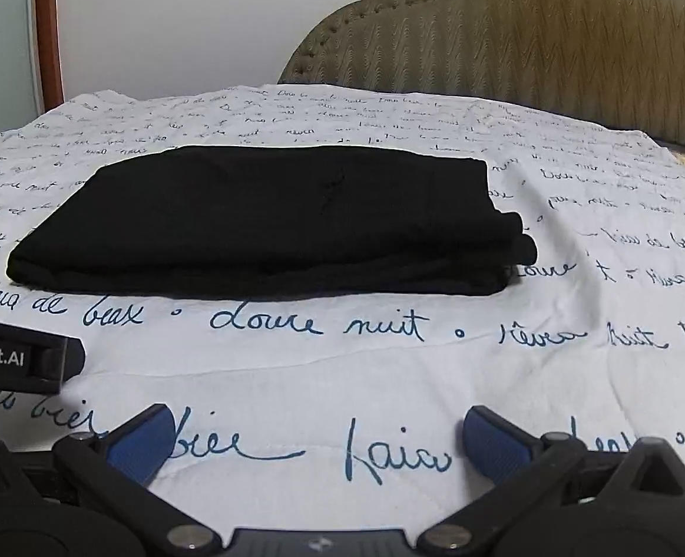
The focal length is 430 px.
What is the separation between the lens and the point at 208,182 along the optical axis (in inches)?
11.66

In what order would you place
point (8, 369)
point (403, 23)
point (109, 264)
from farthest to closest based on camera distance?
point (403, 23) > point (109, 264) > point (8, 369)

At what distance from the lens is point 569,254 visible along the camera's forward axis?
0.261 m

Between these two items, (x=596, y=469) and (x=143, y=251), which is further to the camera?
(x=143, y=251)

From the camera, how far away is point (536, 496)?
6.4cm

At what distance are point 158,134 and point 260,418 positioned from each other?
0.533m

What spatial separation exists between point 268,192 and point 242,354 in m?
0.132

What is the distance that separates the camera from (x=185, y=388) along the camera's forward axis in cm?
16.7

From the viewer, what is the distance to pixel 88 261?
0.213 metres

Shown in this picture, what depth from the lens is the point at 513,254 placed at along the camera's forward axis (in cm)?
22.9

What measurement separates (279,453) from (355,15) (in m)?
1.229

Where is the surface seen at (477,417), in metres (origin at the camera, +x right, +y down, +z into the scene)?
(0.045, 0.045, 0.134)

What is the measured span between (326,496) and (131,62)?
1433 millimetres

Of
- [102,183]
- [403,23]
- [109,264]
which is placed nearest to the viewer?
[109,264]

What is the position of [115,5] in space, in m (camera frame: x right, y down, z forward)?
(-0.703, -0.880, 1.047)

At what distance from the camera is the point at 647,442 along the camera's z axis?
7.5 cm

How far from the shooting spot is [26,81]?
102.5cm

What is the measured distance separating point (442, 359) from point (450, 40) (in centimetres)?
119.5

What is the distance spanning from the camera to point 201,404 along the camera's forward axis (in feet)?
0.525

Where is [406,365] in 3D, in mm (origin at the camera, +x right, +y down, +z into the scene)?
(27, 37, 182)

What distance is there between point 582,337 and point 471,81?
1.175 meters

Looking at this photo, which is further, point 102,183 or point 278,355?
point 102,183

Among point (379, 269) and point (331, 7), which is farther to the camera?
point (331, 7)
